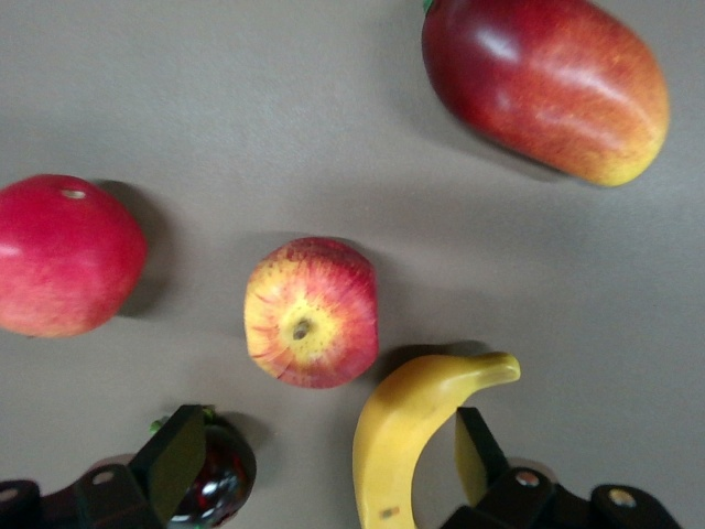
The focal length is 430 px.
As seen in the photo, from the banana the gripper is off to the left.
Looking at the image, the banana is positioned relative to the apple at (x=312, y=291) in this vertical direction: down.
